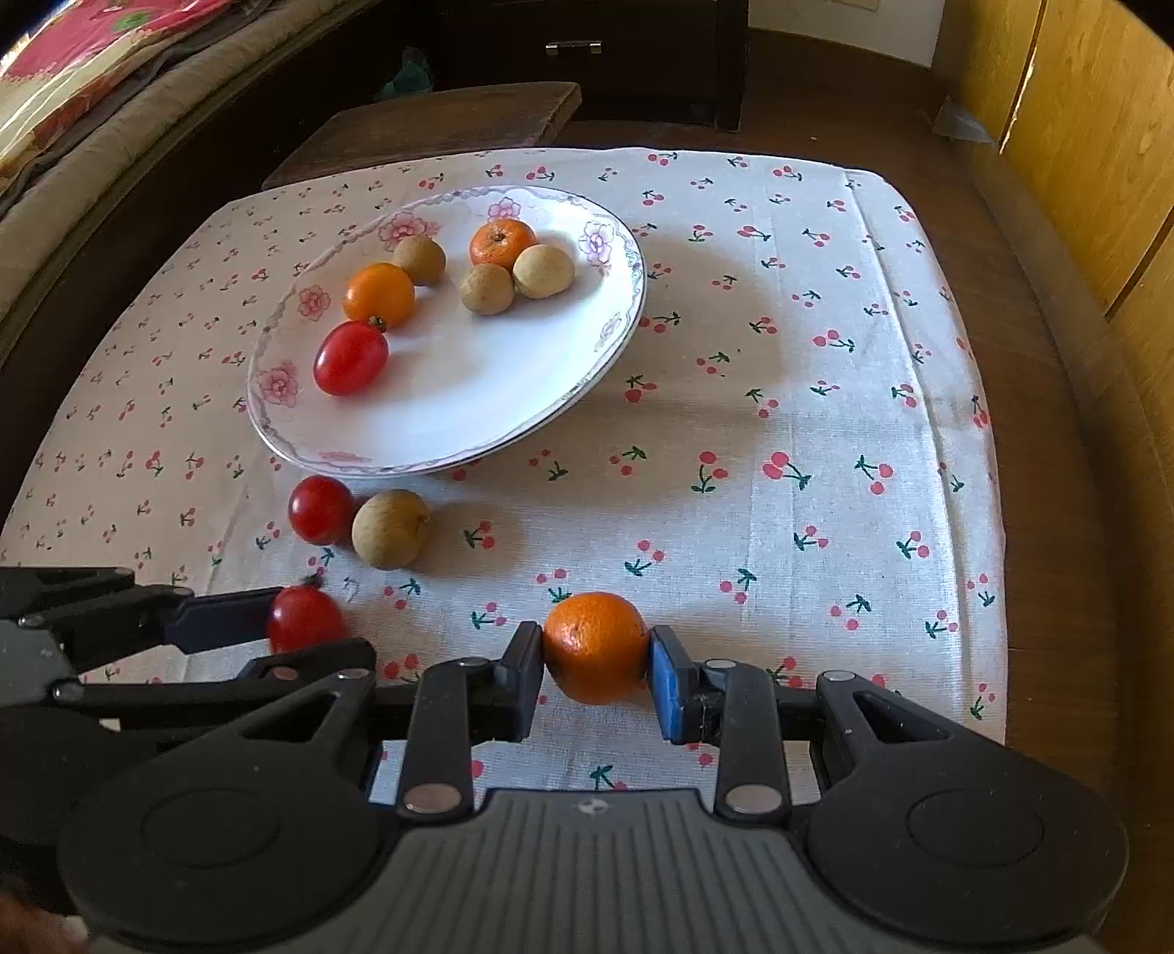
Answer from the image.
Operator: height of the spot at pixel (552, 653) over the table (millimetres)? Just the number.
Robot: 43
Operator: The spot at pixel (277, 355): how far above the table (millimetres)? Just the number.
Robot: 25
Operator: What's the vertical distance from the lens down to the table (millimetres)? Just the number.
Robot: 181
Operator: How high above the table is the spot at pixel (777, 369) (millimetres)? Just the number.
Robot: 0
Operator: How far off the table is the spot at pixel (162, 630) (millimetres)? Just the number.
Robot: 58
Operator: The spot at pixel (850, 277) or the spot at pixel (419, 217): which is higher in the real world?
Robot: spot at pixel (419, 217)
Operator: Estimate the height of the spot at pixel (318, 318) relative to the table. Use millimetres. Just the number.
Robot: 15
